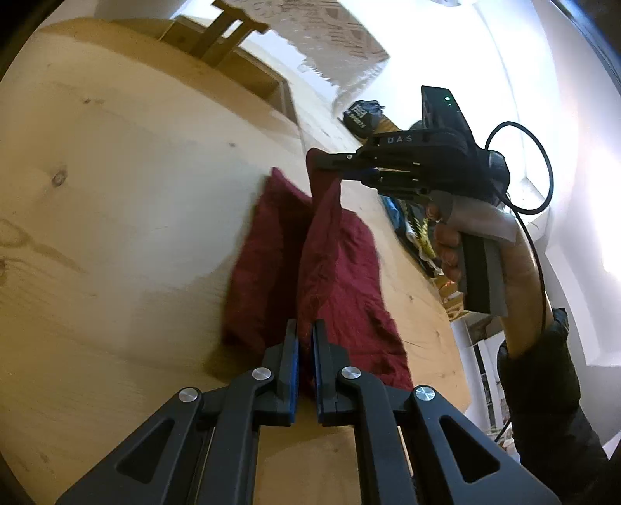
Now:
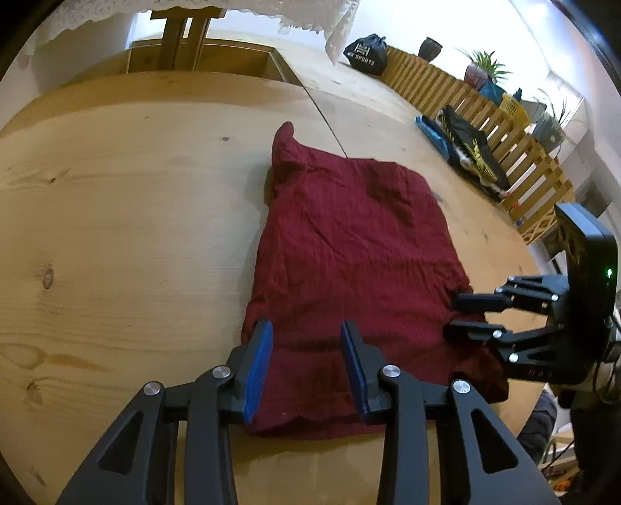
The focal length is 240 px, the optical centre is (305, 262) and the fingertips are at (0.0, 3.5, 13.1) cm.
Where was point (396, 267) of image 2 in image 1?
[339, 285]
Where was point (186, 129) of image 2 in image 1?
[203, 122]
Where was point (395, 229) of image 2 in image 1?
[342, 259]
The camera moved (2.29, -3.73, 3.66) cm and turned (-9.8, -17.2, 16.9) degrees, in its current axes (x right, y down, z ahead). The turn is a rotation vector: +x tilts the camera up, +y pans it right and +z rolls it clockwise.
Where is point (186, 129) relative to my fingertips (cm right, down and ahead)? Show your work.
In image 1: (203, 122)
Lens distortion: too large to triangulate
Estimated depth ≈ 20.4 cm
Right of the camera ≈ -12.8 cm
Down from the camera ≈ -14.3 cm
Offset = (right, down, depth) - fingertips = (-12.8, -14.3, 20.4) - (0.0, 3.5, 13.1) = (-12.8, -17.8, 7.3) cm
Between the fingers? no
